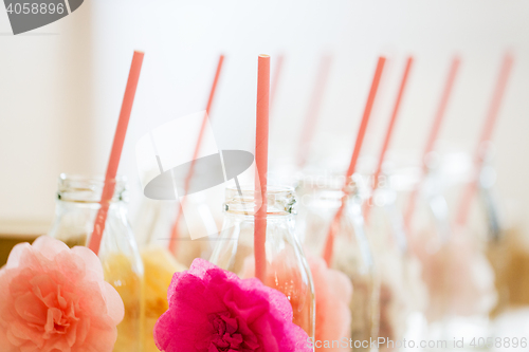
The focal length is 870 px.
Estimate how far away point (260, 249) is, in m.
0.45
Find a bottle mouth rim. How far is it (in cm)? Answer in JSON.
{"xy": [88, 188], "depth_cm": 49.4}
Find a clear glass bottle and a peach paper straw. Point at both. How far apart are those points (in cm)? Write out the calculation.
Clear glass bottle: pixel (344, 246), depth ≈ 56.0 cm
Peach paper straw: pixel (262, 163), depth ≈ 45.6 cm
Offset in the image plane ≈ 7.4 cm
Depth offset = 56.0 − 45.6 = 10.4 cm
Straight-line distance = √(offset in the image plane² + depth offset²) = √(7.4² + 10.4²) = 12.8 cm
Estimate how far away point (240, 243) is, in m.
0.46
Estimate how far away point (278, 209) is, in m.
0.46
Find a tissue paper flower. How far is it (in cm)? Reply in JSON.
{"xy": [225, 315], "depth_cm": 42.1}
